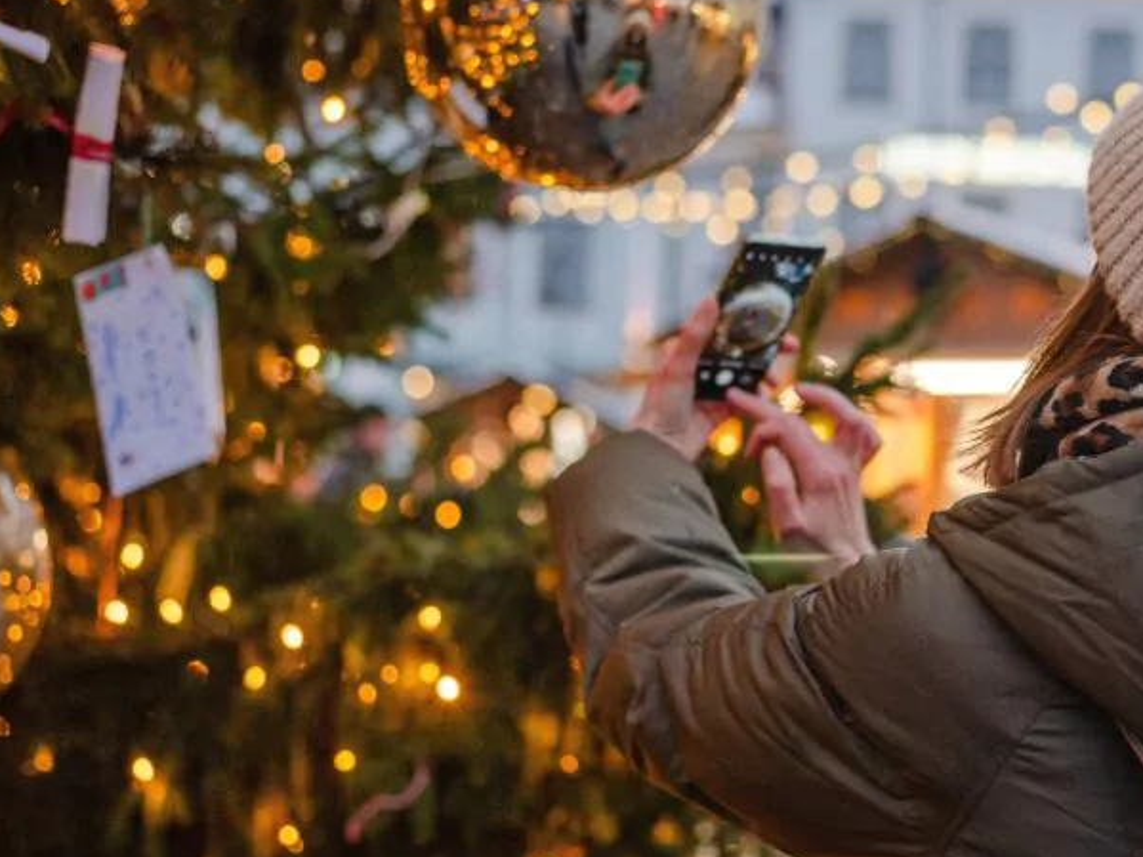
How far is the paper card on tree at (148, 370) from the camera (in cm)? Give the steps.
Edge pixels: (137, 250), (176, 474)
True size ~ 25.6 cm
Size in pixels = sqrt((176 - 137)**2 + (474 - 250)**2) = 227 px
Focal length ~ 2170 px
Distance from the camera = focal length * true size / size in pixels = 2170 * 25.6 / 227 = 244.7 cm
